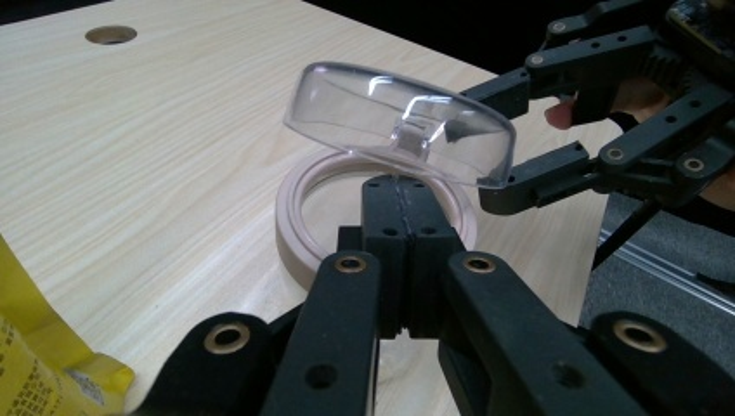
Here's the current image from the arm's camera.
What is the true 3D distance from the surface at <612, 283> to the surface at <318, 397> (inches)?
49.8 inches.
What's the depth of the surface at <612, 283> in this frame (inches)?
42.3 inches.
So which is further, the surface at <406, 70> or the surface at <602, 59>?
The surface at <406, 70>.
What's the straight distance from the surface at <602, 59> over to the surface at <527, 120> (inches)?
9.3 inches.
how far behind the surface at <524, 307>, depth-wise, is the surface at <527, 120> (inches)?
13.0 inches.
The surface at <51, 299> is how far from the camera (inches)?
7.9 inches.
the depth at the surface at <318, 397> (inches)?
1.8 inches.
